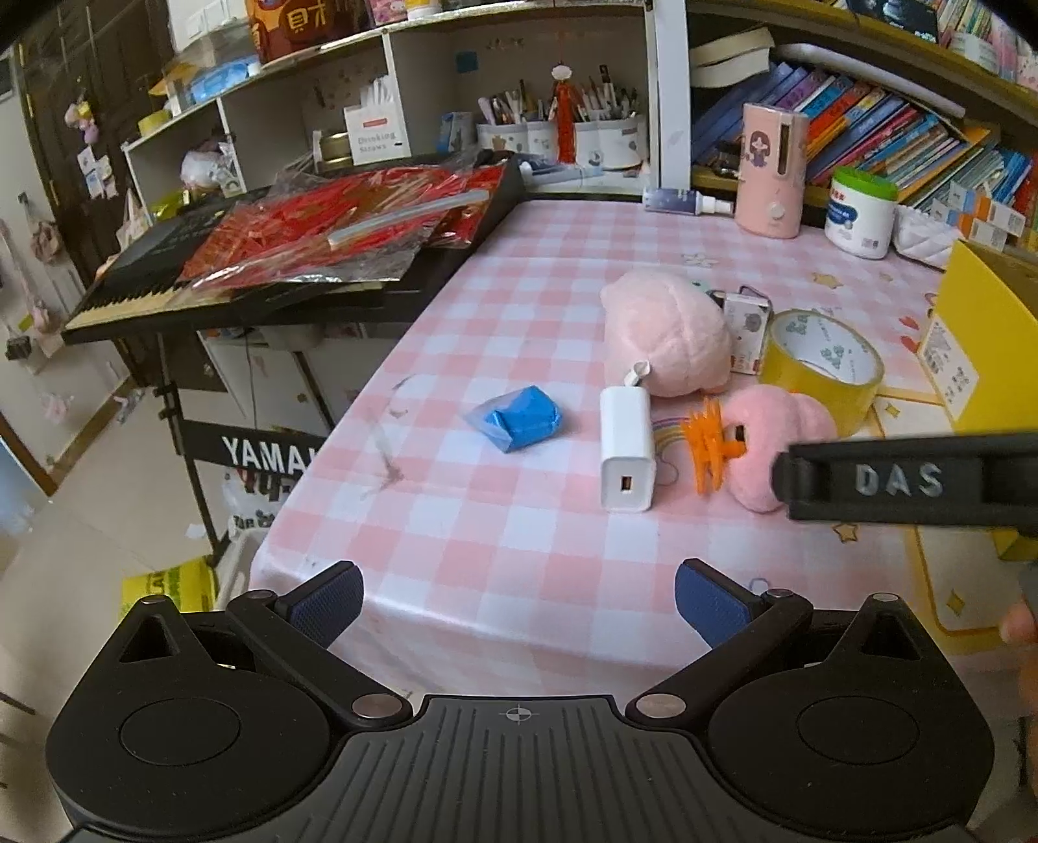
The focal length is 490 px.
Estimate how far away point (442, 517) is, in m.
0.255
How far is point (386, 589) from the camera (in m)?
0.227
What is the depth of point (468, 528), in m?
0.249
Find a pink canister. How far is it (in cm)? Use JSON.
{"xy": [771, 169], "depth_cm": 43.2}
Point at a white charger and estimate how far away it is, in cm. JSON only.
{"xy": [625, 451], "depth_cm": 21.9}
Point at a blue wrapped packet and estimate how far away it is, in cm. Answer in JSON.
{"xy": [519, 417], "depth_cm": 27.3}
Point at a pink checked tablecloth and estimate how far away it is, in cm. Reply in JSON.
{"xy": [494, 532], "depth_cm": 24.5}
